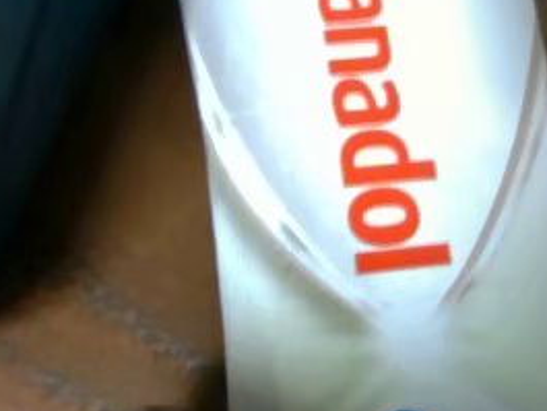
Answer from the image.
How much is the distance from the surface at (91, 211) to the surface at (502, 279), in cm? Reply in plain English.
It comes to 6.9 cm.
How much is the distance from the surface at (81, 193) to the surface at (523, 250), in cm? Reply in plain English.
It comes to 7.3 cm.
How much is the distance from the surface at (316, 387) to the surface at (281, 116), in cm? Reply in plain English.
It comes to 3.7 cm.
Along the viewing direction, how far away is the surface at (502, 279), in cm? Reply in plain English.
8.6 cm, roughly.
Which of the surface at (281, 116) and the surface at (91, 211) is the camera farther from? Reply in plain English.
The surface at (91, 211) sits farther back.
